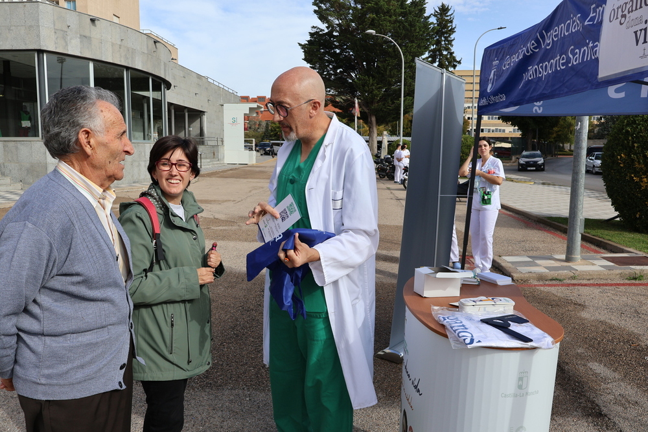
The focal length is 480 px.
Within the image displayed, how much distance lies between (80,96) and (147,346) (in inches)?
43.5

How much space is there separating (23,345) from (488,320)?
1.73 m

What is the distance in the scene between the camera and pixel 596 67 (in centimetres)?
314

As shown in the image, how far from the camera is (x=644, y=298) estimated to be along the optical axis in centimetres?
568

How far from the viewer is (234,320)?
4.83m

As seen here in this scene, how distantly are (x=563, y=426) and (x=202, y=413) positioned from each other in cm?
233

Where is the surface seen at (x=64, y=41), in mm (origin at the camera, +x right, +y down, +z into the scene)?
(-9118, -6147, 16969)

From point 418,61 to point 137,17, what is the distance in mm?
44631

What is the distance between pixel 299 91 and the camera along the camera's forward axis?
2.33 meters

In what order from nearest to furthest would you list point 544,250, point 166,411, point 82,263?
point 82,263, point 166,411, point 544,250

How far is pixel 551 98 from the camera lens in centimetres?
376

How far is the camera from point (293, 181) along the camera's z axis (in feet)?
8.19

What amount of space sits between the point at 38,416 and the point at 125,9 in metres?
44.4

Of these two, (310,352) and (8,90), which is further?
(8,90)

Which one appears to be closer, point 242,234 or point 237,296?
point 237,296

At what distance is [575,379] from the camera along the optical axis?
3676 millimetres

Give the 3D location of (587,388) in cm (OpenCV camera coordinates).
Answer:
(193, 127, 354)

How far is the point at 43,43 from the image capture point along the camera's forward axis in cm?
1647

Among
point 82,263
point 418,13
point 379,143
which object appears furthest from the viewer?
point 379,143

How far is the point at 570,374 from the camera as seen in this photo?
12.4 feet

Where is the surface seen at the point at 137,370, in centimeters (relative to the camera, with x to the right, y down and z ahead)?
(-81, 68, 211)

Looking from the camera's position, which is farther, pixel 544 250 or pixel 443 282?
pixel 544 250

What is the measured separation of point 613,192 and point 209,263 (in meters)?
10.4
